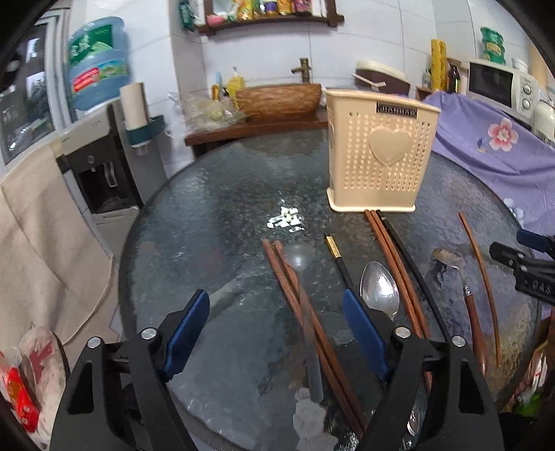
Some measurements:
Q1. What's the depth of the spot at pixel (198,196) in this frame (mm)? Answer in JSON.
A1. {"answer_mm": 349}

Q2. What's the depth of the spot at pixel (293,67) in this frame (mm)? Answer in JSON.
A2. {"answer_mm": 900}

Q3. What's the depth of the spot at pixel (375,230) in this frame (mm)? Answer in JSON.
A3. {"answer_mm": 239}

Q4. What's the depth of the spot at pixel (273,234) in this frame (mm)? Answer in JSON.
A4. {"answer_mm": 259}

Q5. What's the depth of the spot at pixel (239,246) in this frame (mm)? Answer in JSON.
A5. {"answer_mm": 248}

Q6. What's the depth of the spot at pixel (361,387) in this frame (mm)? Answer in JSON.
A6. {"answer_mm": 120}

